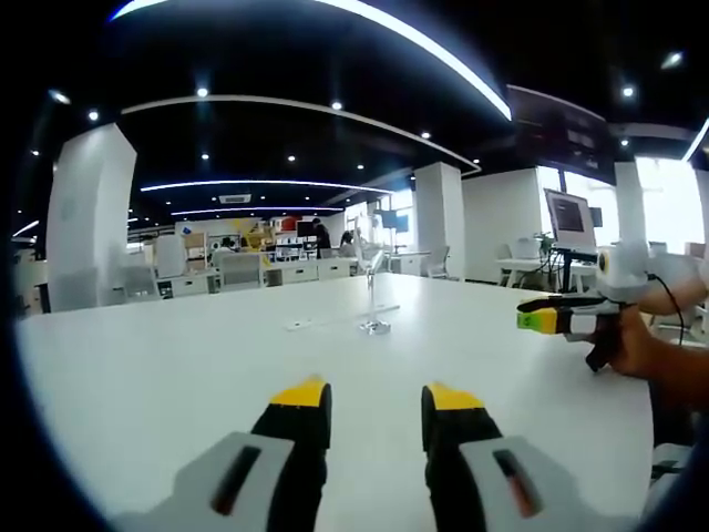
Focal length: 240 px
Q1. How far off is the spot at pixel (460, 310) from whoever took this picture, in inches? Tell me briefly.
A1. The distance between the lens and the spot at pixel (460, 310) is 22.4 inches.

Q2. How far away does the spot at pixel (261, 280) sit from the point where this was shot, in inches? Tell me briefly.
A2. Looking through the camera, the spot at pixel (261, 280) is about 84.4 inches away.

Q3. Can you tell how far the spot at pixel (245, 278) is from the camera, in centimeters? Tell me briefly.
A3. The spot at pixel (245, 278) lies at roughly 204.1 centimeters from the camera.

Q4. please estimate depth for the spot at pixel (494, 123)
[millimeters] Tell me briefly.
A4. The spot at pixel (494, 123) sits 2635 millimeters from the camera.

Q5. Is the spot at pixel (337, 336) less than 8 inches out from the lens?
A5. no

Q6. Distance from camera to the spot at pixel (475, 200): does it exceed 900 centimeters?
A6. no

